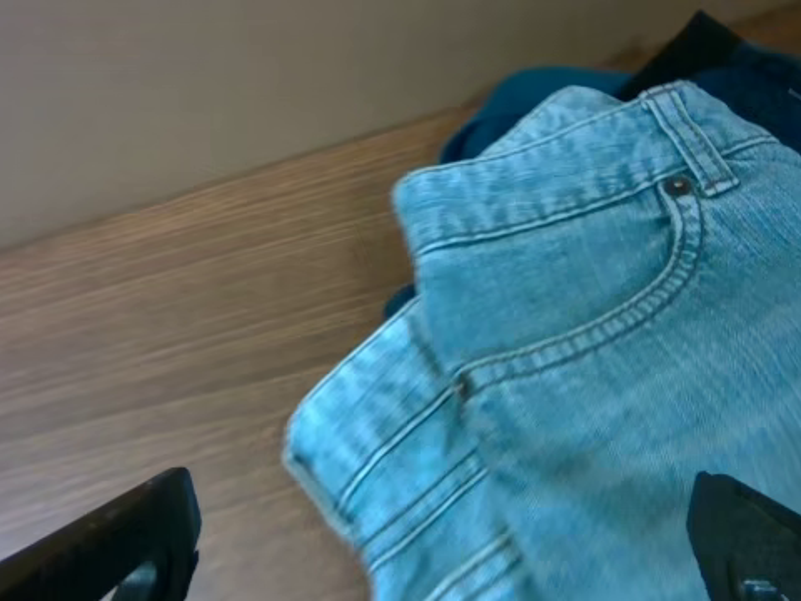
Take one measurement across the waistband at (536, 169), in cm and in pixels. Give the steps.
Physical size ≈ 14.0 cm
Endpoints: (393, 198), (757, 126)
Size in the image = √((757 − 393)² + (198 − 126)²) = 371 px
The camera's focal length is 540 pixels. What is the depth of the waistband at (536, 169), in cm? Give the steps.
Distance = focal length × physical size / size in the image = 540 × 14.0 / 371 = 20.4 cm
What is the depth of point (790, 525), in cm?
7.1
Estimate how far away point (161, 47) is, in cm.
22.7
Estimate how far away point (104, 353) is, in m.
0.25
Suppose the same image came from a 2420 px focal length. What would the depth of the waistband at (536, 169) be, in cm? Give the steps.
Distance = focal length × physical size / size in the image = 2420 × 14.0 / 371 = 91.3 cm
